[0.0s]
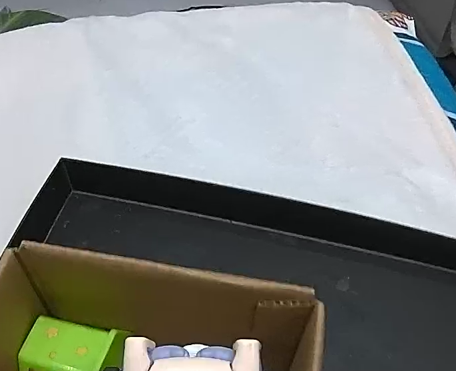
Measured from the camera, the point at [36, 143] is 15.9 inches away.
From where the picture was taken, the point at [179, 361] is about 4.8 inches away.
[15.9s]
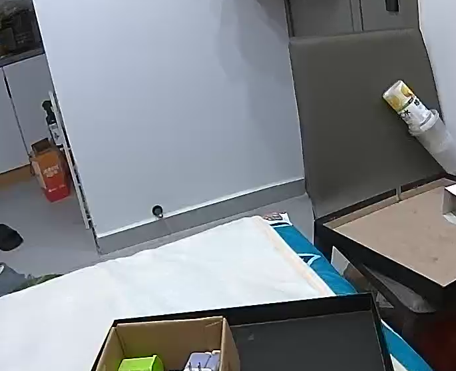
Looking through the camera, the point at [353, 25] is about 57.7 inches away.
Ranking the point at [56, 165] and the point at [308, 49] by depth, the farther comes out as the point at [56, 165].
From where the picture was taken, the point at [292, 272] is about 32.9 inches away.
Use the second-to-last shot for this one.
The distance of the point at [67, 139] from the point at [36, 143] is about 1.1 inches.
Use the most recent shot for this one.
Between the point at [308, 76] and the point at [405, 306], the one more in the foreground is the point at [405, 306].
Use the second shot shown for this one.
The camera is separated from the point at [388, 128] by 44.4 inches.
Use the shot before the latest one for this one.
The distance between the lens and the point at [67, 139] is 16.0 inches.
